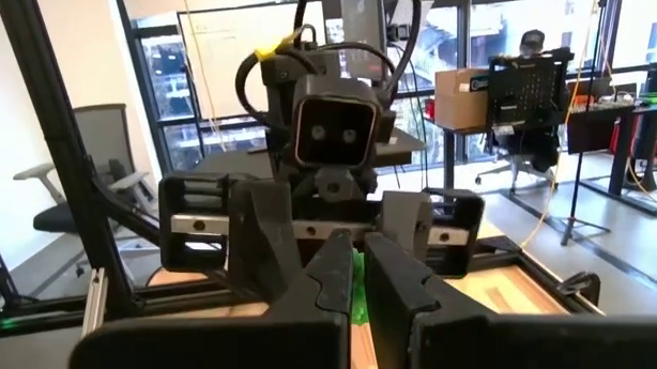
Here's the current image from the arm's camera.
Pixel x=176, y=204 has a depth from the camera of 19.0 cm.
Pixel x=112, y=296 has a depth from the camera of 58.9 cm.
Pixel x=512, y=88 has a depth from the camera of 206.9 cm.
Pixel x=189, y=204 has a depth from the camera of 19.7 cm.
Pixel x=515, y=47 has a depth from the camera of 339.9 cm.
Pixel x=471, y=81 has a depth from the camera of 214.9 cm.
